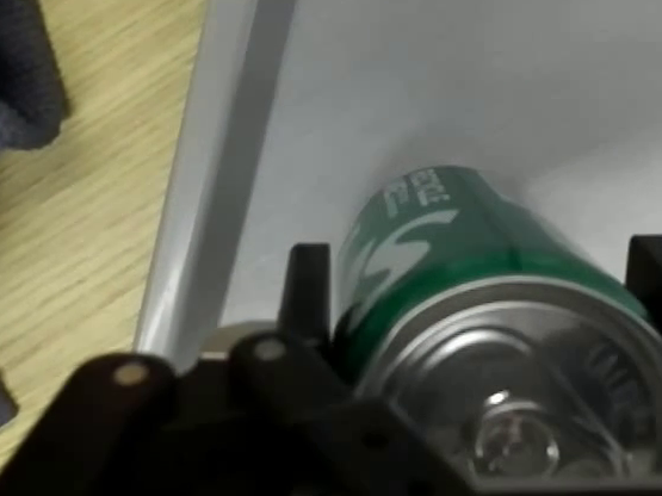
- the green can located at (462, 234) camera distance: 0.15 meters
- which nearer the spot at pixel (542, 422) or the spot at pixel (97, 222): The spot at pixel (542, 422)
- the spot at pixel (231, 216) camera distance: 0.24 meters
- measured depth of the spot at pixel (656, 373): 0.14 meters
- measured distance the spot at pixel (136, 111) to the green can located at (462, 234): 0.12 meters
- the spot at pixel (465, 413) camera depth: 0.13 meters
